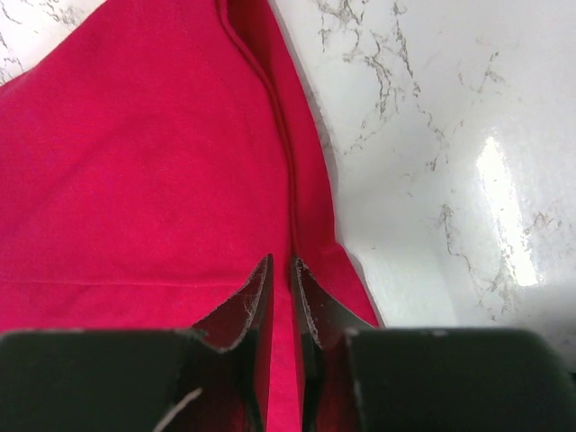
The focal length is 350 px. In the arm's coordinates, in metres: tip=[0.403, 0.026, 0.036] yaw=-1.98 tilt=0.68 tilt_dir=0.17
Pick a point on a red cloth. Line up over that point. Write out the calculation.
Red cloth: pixel (163, 162)
Going straight down, the gripper lands at: (293, 254)
Gap right in the picture ≈ -0.073 m
Gap up in the picture ≈ 0.037 m
Picture right, in the arm's axes = (cos(yaw), sin(yaw)) = (cos(-1.98), sin(-1.98)) = (-0.398, -0.917)
Picture up, in the arm's axes = (-sin(yaw), cos(yaw)) = (0.917, -0.398)
Move = gap right × picture right + gap up × picture up = -0.073 × (-0.398, -0.917) + 0.037 × (0.917, -0.398) = (0.063, 0.052) m
New position = tip + move = (0.403, 0.026) + (0.063, 0.052) = (0.466, 0.078) m
Length of the move = √(0.063² + 0.052²) = 0.082 m
Already lined up (within 0.02 m)? 0.082 ≥ 0.02, so no
